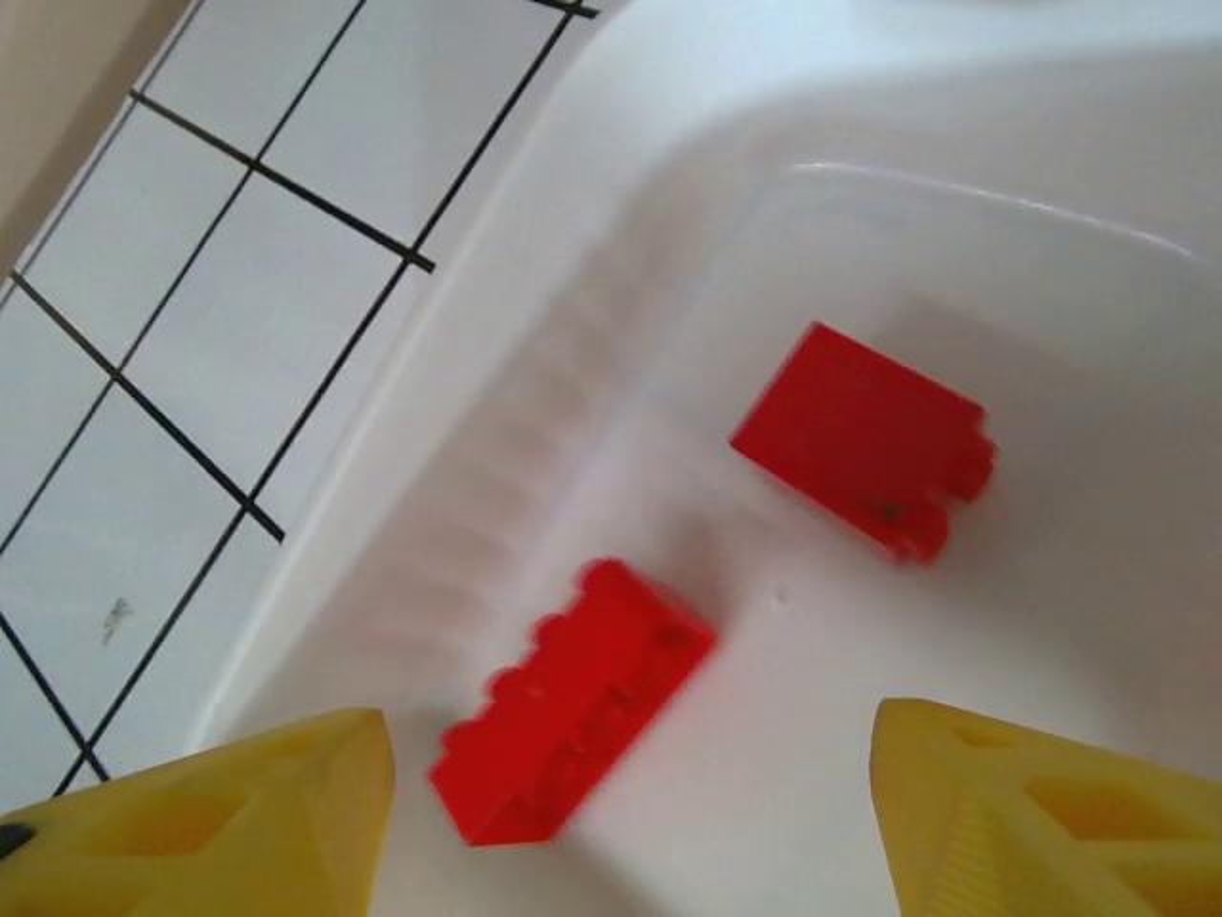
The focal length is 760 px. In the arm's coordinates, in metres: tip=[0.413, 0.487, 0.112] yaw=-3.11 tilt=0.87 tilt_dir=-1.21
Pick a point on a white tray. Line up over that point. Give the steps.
White tray: at (631, 230)
Spot straight below the gripper: (766, 738)
Gap right in the picture ~ -0.018 m
Gap up in the picture ~ 0.122 m
Picture right, in the arm's axes = (cos(yaw), sin(yaw)) = (cos(-3.11), sin(-3.11)) = (-1.000, -0.032)
Picture up, in the arm's axes = (-sin(yaw), cos(yaw)) = (0.032, -1.000)
Move = gap right * picture right + gap up * picture up = -0.018 * (-1.000, -0.032) + 0.122 * (0.032, -1.000) = (0.022, -0.121) m
Goal = tip + move = (0.413, 0.487) + (0.022, -0.121) = (0.435, 0.366) m
Length of the move = sqrt(0.022**2 + (-0.121)**2) = 0.123 m
Lined up already (within 0.02 m)? 0.123 >= 0.02, so no
